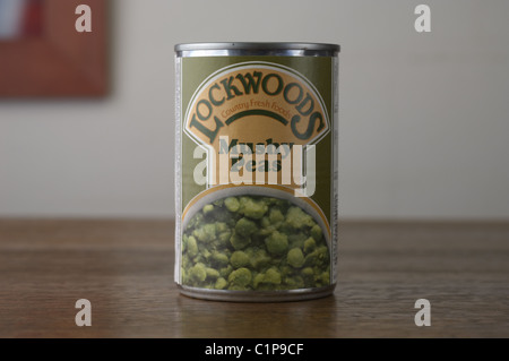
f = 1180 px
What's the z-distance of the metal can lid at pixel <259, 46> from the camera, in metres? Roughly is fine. About 0.52 metres.
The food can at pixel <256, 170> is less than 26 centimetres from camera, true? Nope.
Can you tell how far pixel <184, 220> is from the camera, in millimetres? About 537 millimetres.
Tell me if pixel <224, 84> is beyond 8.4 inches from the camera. Yep.
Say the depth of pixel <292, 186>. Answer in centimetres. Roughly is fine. About 53 centimetres.
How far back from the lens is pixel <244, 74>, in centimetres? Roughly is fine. About 52 centimetres.
